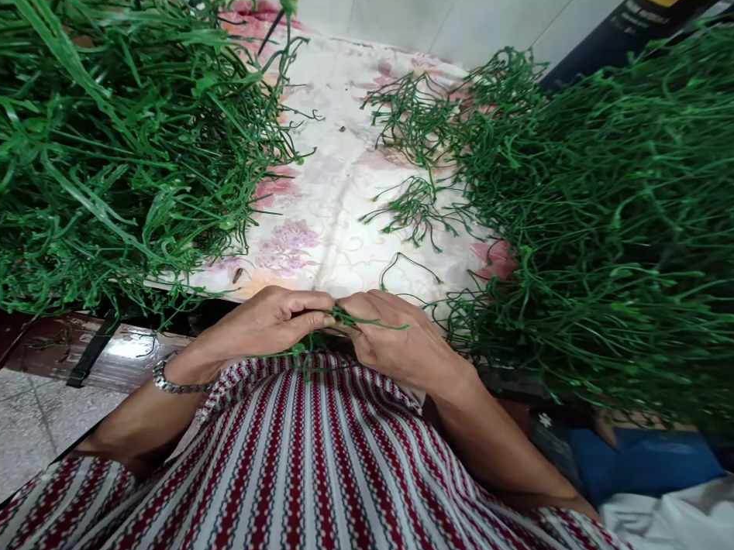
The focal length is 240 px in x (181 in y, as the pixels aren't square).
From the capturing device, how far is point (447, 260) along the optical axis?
340mm

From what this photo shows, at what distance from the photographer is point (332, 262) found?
287 mm

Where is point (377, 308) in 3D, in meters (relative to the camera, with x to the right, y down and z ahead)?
(0.006, 0.036, 0.209)

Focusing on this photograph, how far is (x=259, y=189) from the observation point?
0.292 metres

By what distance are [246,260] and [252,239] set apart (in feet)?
0.115

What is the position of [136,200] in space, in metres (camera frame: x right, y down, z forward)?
(-0.179, -0.079, 0.153)

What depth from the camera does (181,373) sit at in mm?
166

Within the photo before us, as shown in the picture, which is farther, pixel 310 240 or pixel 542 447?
pixel 542 447

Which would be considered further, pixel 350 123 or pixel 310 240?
pixel 350 123

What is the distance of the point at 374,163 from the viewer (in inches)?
14.07

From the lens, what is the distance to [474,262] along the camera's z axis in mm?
350

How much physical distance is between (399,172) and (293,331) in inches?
12.76

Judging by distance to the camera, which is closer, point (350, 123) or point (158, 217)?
point (158, 217)

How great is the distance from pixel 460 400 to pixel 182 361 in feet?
0.725

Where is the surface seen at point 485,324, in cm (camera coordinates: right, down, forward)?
(12.1, 7.0, 30.4)

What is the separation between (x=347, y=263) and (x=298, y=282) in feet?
0.224

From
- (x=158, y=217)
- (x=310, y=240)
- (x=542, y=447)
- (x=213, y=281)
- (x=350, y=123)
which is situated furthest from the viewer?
(x=542, y=447)

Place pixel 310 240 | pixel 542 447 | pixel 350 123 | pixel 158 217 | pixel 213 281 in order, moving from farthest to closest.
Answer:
pixel 542 447 > pixel 350 123 > pixel 310 240 > pixel 213 281 > pixel 158 217

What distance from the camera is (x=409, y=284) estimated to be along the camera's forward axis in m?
0.315

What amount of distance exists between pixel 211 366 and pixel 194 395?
4.8cm

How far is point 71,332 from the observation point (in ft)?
1.266

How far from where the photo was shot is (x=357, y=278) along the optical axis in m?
0.296

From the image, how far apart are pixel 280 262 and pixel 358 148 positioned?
25.4 cm
